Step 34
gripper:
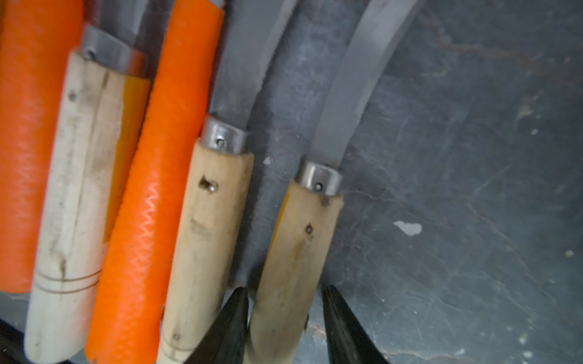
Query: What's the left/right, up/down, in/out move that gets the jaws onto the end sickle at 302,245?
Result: Right 0.5 cm, up 4.0 cm, back 1.1 cm
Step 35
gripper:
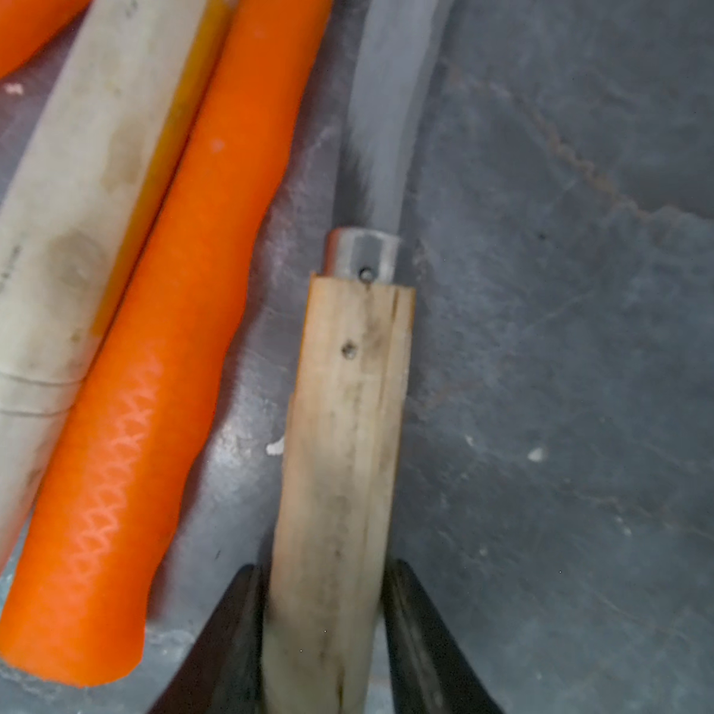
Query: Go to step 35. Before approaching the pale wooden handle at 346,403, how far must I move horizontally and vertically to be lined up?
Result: Right 0.3 cm, up 4.8 cm
